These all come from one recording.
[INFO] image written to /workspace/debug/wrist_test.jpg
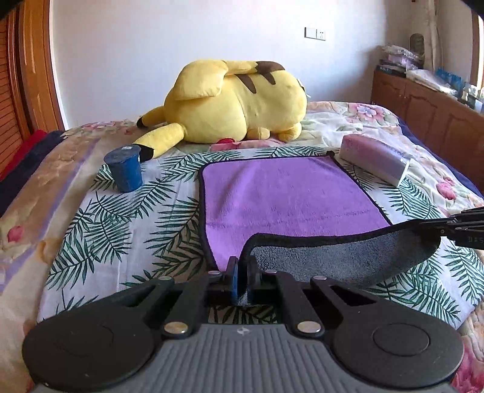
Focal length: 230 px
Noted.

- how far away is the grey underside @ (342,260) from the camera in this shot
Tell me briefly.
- Estimated at 0.175m.
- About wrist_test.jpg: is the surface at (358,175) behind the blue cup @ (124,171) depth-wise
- Yes.
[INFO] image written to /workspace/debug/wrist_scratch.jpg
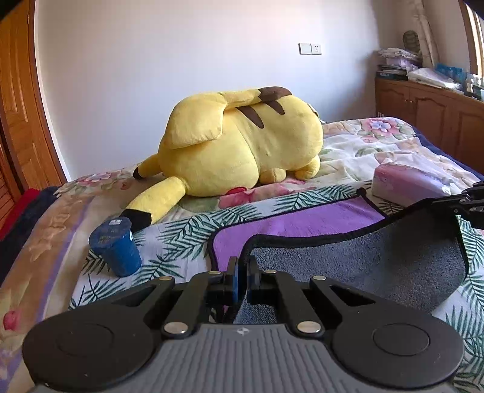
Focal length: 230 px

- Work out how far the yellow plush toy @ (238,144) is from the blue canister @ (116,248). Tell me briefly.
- They're about 0.301m apart.
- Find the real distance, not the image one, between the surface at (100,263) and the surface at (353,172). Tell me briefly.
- That's roughly 0.559m.
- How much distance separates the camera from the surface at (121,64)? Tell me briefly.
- Maybe 1.030m.
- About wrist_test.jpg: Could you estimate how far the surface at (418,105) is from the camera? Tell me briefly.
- 1.033m from the camera.
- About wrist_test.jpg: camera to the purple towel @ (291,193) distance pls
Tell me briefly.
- 0.345m or so.
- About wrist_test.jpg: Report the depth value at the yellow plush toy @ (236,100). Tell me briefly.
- Around 0.502m.
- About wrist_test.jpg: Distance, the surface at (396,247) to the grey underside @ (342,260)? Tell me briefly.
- They're about 0.069m apart.
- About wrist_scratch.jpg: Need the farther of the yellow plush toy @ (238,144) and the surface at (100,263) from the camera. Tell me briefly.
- The yellow plush toy @ (238,144) is the farther one.
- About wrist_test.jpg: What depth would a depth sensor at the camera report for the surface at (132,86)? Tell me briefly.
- Roughly 1.222m from the viewpoint.
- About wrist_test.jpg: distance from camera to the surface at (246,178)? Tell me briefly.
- The surface at (246,178) sits about 0.375m away.
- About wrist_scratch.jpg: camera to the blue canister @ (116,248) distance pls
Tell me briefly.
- 0.249m, roughly.
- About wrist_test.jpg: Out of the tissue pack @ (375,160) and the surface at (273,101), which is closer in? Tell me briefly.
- The tissue pack @ (375,160), it seems.
